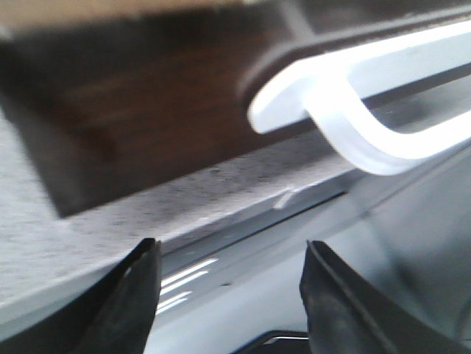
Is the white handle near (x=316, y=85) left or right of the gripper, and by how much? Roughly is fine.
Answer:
Right: 2 centimeters
